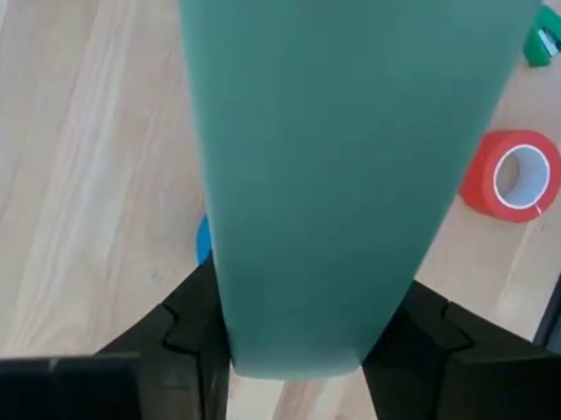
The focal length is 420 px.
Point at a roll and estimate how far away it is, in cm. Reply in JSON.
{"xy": [520, 205], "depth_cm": 27.5}
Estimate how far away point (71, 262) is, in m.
0.258
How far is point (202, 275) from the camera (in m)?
0.089
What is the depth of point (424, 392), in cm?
6.5
